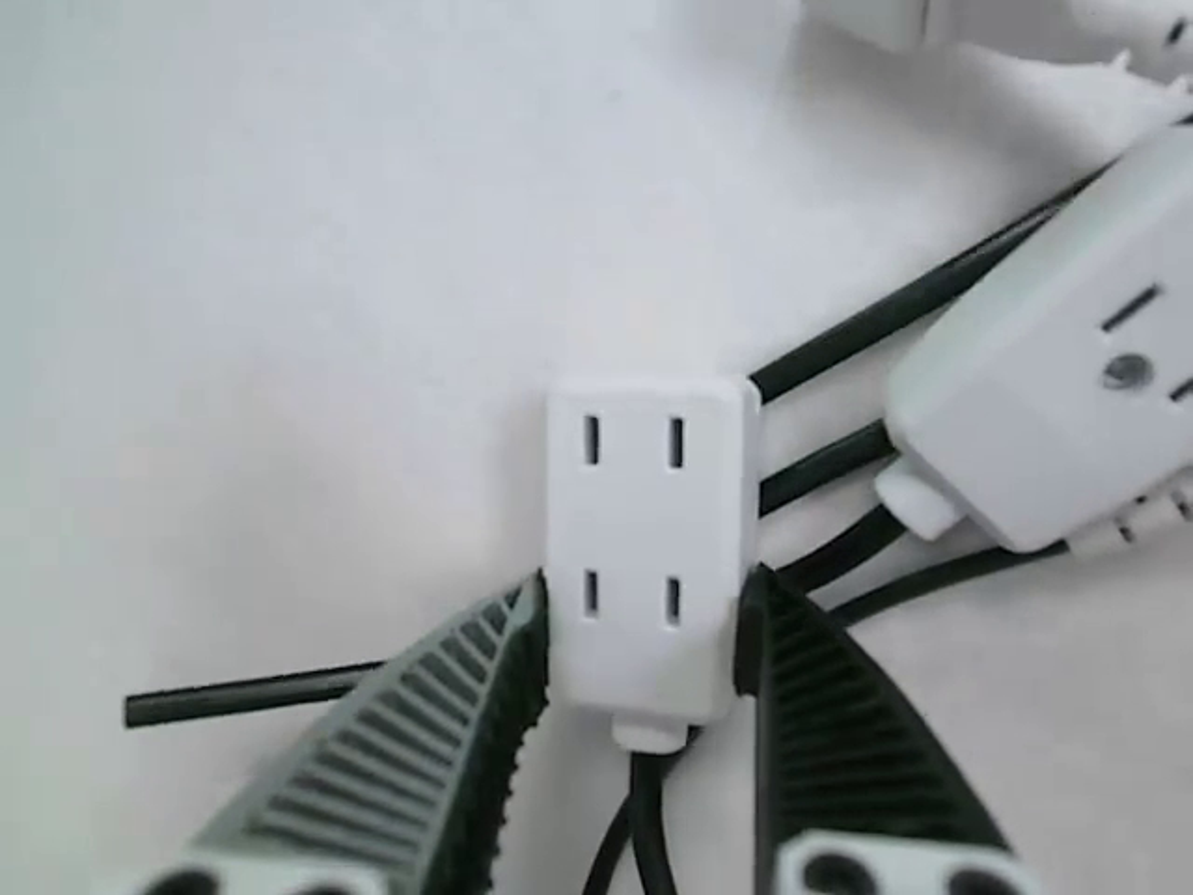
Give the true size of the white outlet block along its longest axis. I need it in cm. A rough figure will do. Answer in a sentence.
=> The length of the white outlet block is about 6 centimetres.
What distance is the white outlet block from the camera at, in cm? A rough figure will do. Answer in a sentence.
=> The estimated depth of the white outlet block from the camera is 12 centimetres.
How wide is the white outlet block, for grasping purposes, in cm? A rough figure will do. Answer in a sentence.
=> In reality, the white outlet block is 3 centimetres wide.
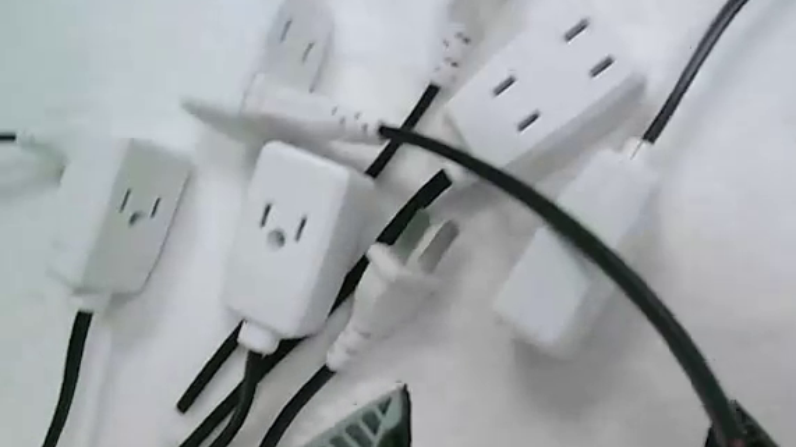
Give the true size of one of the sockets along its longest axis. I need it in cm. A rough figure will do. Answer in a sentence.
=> The length of one of the sockets is about 5 centimetres.
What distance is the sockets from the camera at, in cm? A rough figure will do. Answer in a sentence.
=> The estimated depth of the sockets from the camera is 16 centimetres.
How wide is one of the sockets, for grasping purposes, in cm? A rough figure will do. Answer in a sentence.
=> In reality, one of the sockets is 3 centimetres wide.
